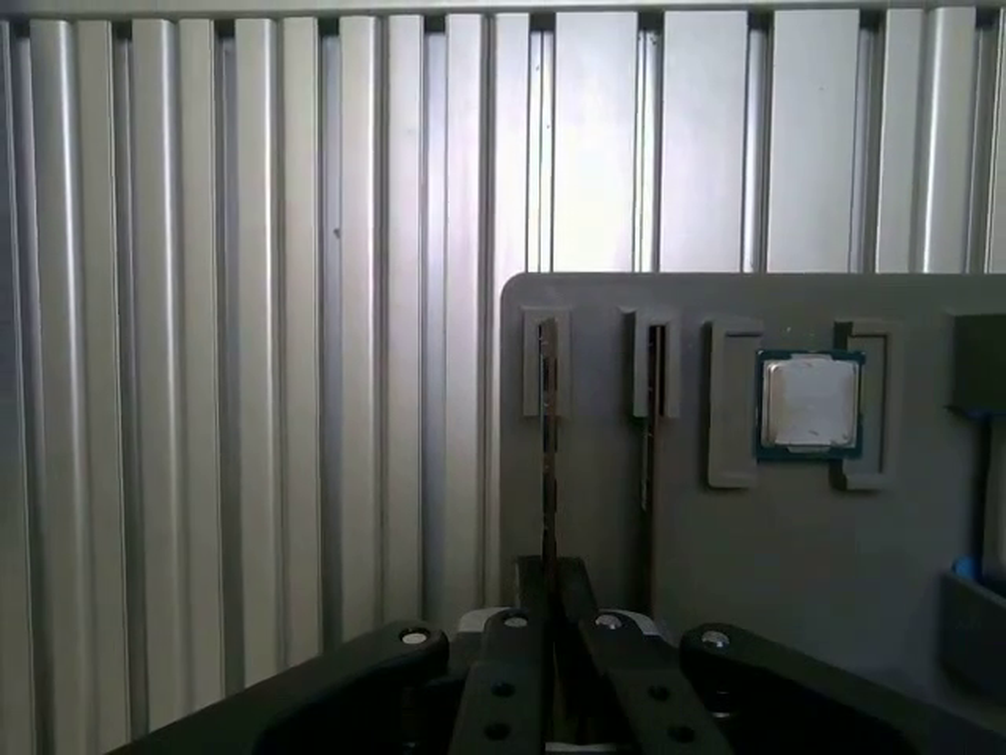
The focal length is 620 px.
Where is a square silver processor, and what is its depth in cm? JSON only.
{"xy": [808, 389], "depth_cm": 20.9}
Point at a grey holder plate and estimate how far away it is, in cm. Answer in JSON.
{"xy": [822, 557], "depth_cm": 22.5}
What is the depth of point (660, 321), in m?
0.202
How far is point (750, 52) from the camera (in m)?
0.225
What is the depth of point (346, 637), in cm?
24.1
